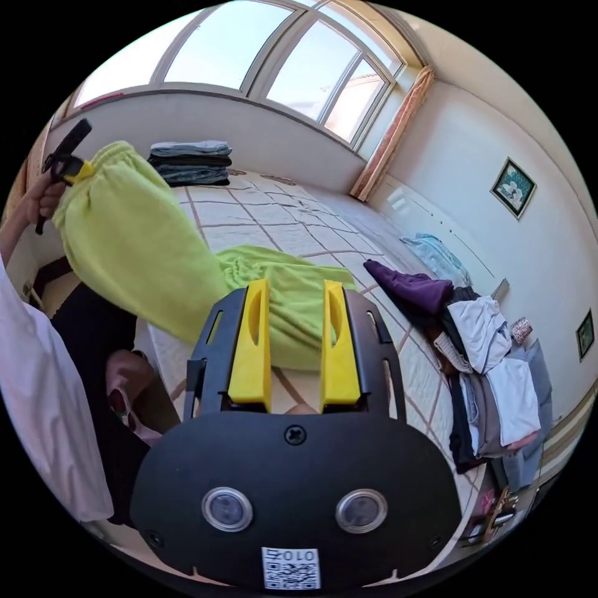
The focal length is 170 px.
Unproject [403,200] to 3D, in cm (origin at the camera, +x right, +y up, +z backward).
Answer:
(124.4, 126.4, -163.1)

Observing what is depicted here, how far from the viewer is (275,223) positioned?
1.923 feet

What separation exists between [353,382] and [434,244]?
1930 mm

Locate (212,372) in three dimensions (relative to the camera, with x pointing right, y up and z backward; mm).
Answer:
(-38, -29, -66)

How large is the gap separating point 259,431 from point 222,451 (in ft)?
0.046

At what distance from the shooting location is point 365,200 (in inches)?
74.24

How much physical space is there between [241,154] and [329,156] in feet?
2.823

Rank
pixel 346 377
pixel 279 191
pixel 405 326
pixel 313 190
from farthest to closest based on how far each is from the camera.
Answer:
pixel 313 190
pixel 279 191
pixel 405 326
pixel 346 377

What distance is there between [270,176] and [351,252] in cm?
97.6

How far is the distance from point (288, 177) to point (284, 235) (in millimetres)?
1117

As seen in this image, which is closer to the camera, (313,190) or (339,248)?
(339,248)

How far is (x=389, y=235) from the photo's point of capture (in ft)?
4.252

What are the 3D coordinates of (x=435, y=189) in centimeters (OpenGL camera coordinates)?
(154.1, 133.3, -134.2)

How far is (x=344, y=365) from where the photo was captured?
7.0 centimetres

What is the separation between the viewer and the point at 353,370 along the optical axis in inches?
2.70

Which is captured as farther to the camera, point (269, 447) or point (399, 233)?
point (399, 233)

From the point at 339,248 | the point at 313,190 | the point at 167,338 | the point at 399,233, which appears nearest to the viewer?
the point at 167,338

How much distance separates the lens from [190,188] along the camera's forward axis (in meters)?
0.554

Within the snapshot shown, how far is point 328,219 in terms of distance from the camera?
85.2 cm

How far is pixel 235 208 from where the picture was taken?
21.79 inches

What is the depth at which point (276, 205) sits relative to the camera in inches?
28.15

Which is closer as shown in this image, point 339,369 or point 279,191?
point 339,369

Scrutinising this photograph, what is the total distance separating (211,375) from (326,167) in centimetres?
190.3
